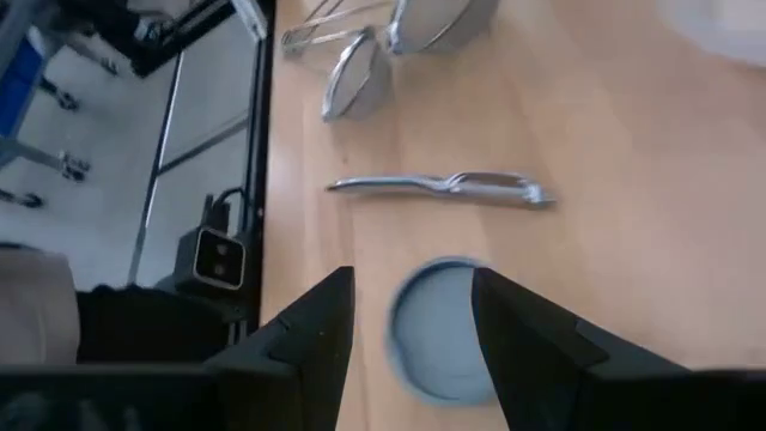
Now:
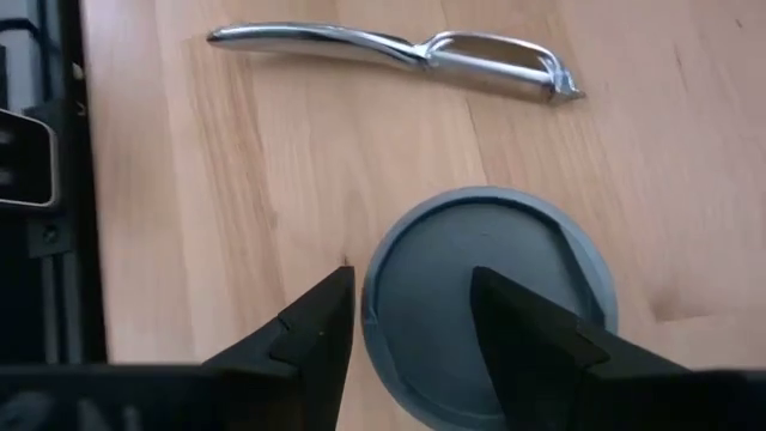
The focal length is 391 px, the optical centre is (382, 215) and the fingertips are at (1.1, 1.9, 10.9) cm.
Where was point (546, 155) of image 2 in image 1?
[533, 242]
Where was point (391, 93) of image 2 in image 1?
[433, 212]
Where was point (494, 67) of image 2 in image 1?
[492, 189]
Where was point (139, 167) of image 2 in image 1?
[286, 266]
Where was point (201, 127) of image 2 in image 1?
[321, 241]
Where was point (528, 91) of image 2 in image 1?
[517, 202]
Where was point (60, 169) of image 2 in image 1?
[245, 268]
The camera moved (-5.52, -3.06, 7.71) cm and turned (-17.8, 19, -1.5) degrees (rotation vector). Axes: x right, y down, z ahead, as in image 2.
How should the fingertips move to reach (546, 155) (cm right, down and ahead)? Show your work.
In image 1: (533, 242)
Lens distortion: small
Without the rotation = (533, 242) rotated by (17.8, -19, 1.5) degrees = (398, 122)
Shift in x = 398 - 546 = -148 px
Pixels from centre = 398 - 382 = 16 px
Depth = (focal length × move right - pixels from centre × move ahead) / shift = (391 × (-5.52) - 16 × 7.71) / (-148) = (-2158.32 - 123.36) / (-148) = -2281.68 / (-148) = 15.4 cm
Right of the camera = (x - centre x) × depth / focal length = (546 - 382) × 15.4 / 391 = 6.5 cm
Down from the camera = (y - centre y) × depth / focal length = (155 - 215) × 15.4 / 391 = -2.4 cm
Offset = (right, down, depth) - fingertips = (6.5, -2.4, 15.4) - (1.1, 1.9, 10.9) = (5.4, -4.3, 4.5) cm
Would closing now pinch that exact spot? no
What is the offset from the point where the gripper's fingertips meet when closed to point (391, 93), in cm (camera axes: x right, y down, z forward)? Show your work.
In image 1: (433, 212)
Lens distortion: small
Without the rotation = (433, 212) rotated by (17.8, -19, 1.5) degrees = (302, 84)
Shift in x = 302 - 391 = -89 px
Pixels from centre = 302 - 382 = -80 px
Depth = (focal length × move right - pixels from centre × move ahead) / shift = (391 × (-5.52) - (-80) × 7.71) / (-89) = (-2158.32 - (-616.8)) / (-89) = -1541.52 / (-89) = 17.3 cm
Right of the camera = (x - centre x) × depth / focal length = (391 - 382) × 17.3 / 391 = 0.4 cm
Down from the camera = (y - centre y) × depth / focal length = (93 - 215) × 17.3 / 391 = -5.4 cm
Offset = (right, down, depth) - fingertips = (0.4, -5.4, 17.3) - (1.1, 1.9, 10.9) = (-0.7, -7.3, 6.4) cm
Would closing now pinch that exact spot? no
